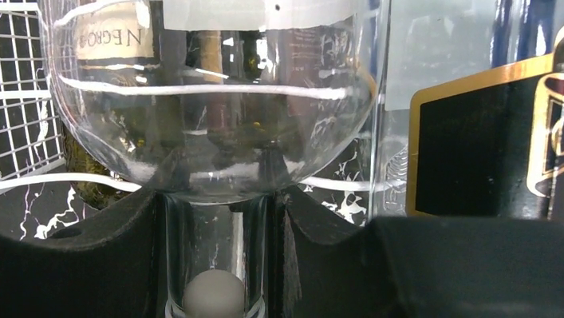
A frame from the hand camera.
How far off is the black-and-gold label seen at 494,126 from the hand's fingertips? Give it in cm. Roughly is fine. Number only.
10
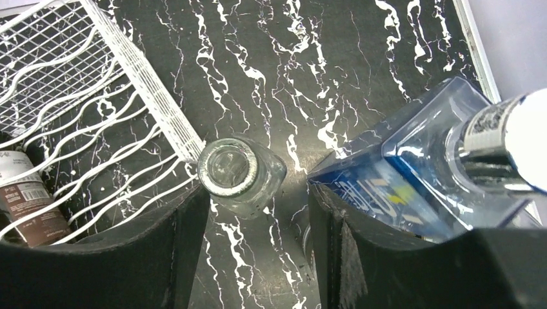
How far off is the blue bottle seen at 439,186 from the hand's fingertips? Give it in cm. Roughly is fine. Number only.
8
